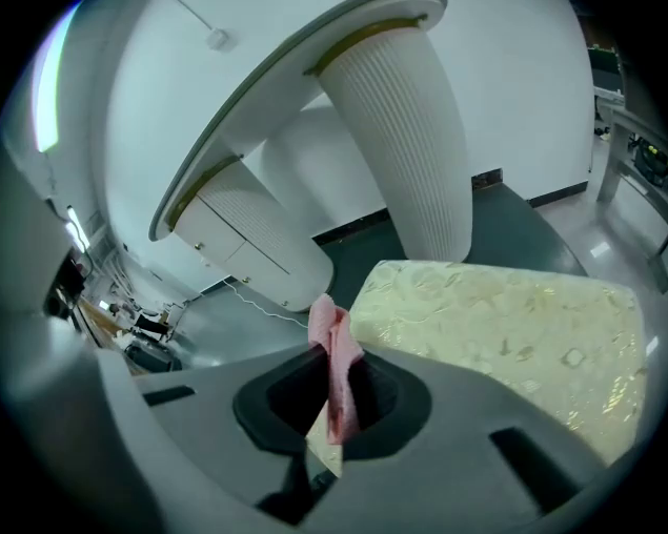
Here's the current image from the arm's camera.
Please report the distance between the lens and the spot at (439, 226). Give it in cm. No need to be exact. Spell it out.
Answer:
forty centimetres
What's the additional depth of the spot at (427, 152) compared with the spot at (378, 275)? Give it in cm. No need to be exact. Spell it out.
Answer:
six centimetres
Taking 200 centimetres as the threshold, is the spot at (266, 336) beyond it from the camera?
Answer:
no
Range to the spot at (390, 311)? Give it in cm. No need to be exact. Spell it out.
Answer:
fifteen centimetres
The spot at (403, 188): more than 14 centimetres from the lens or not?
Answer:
yes
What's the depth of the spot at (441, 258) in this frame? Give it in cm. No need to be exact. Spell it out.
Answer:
forty-nine centimetres
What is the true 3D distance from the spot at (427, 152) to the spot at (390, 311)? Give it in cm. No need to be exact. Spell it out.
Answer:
thirty-four centimetres
